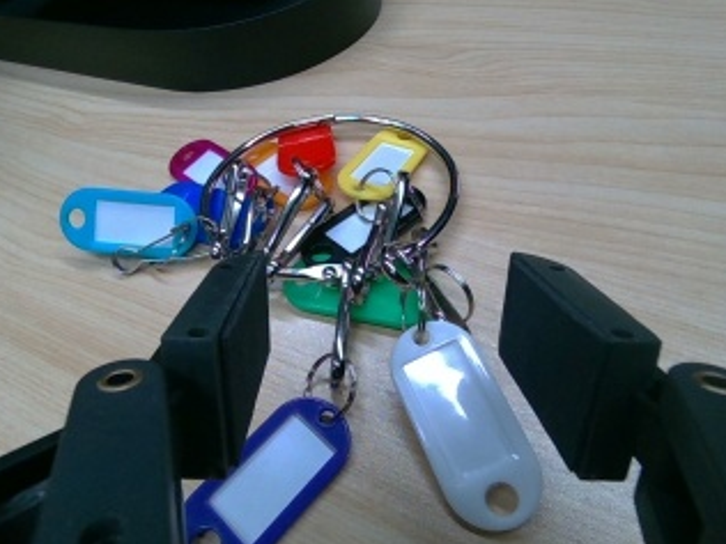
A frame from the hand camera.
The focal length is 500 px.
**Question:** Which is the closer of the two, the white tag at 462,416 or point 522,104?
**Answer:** white tag at 462,416

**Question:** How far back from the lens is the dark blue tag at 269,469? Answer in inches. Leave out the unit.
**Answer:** 4.6

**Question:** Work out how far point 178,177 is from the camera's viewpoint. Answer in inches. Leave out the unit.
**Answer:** 7.7

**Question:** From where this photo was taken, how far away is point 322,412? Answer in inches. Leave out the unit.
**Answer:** 4.9

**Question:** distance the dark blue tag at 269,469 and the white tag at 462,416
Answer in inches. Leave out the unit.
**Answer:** 1.8

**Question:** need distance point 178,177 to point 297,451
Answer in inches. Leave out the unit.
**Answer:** 4.9

